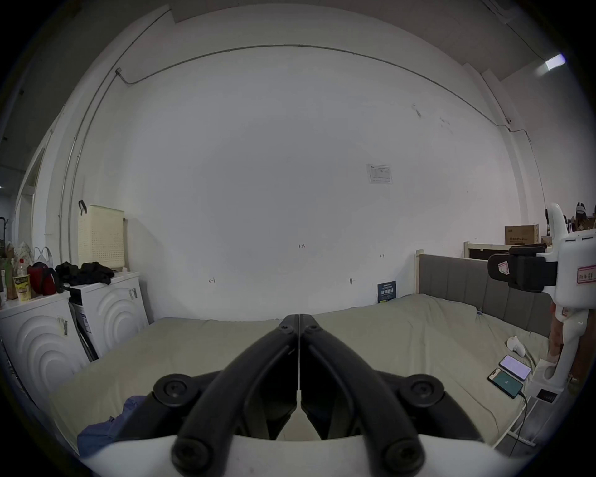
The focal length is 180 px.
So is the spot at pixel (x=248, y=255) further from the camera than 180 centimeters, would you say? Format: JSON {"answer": false}
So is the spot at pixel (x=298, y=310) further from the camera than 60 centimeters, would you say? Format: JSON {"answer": true}
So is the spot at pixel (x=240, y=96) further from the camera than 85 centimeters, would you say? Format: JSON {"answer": true}
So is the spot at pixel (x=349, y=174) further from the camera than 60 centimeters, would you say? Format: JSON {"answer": true}
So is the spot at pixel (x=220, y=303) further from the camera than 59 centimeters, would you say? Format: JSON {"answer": true}
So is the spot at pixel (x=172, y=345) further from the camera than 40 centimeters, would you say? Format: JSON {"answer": true}
